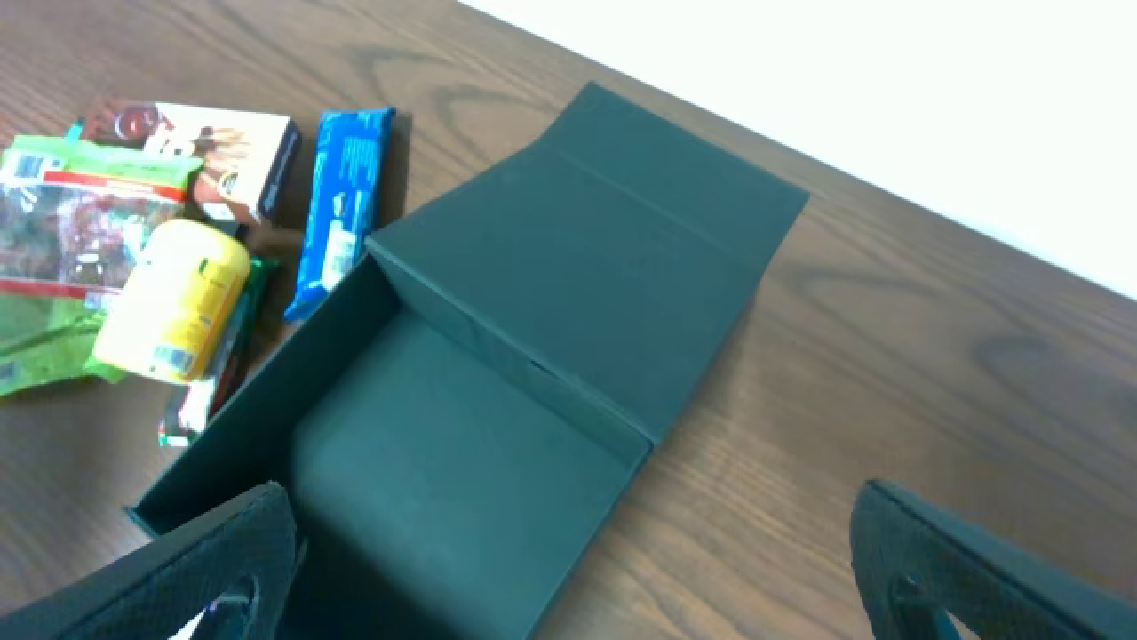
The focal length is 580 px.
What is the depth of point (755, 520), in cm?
35.0
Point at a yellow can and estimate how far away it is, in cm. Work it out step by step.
Location: (167, 319)
Edge pixels: (139, 374), (213, 228)
Apparent size = √((213 − 139)² + (374 − 228)²) = 164 px
Physical size ≈ 9.5 cm
Depth = focal length × physical size / apparent size = 580 × 9.5 / 164 = 33.6 cm
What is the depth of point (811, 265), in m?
0.413
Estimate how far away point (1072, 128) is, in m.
0.351
